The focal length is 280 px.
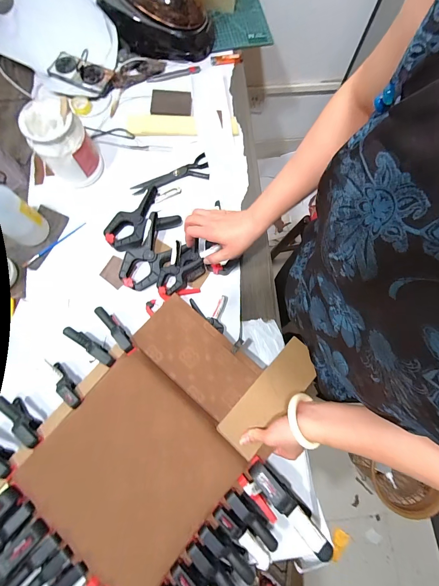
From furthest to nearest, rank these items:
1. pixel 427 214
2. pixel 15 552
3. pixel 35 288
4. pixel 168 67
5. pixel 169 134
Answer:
pixel 168 67 > pixel 169 134 > pixel 35 288 > pixel 15 552 > pixel 427 214

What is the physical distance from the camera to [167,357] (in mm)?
542

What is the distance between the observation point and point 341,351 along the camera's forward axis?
1.089ft

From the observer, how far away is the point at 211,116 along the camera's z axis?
2.453ft

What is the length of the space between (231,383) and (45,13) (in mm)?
1270

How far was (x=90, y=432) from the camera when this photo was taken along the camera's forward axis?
47.3cm

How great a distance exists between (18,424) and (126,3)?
3.447 ft

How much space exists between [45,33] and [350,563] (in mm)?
2357

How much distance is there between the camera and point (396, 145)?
165 mm

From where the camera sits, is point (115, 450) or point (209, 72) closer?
point (115, 450)

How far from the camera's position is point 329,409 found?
0.431 metres

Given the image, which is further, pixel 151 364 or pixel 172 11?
pixel 172 11

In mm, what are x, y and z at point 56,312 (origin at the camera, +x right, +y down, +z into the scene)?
(-363, 43, 619)

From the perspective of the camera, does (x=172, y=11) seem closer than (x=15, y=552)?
No

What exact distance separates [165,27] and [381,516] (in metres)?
2.022

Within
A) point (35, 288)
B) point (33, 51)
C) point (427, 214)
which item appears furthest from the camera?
point (33, 51)

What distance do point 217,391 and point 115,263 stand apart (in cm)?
36.4

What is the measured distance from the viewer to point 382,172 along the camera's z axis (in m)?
0.179

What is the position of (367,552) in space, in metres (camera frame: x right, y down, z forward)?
(0.646, 1.131, 1.211)

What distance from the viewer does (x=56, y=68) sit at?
79.4 centimetres

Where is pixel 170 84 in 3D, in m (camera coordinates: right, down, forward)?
(-0.141, -0.601, 0.801)

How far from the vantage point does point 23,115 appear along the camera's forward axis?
56.8 centimetres

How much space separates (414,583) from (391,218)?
70.98 inches
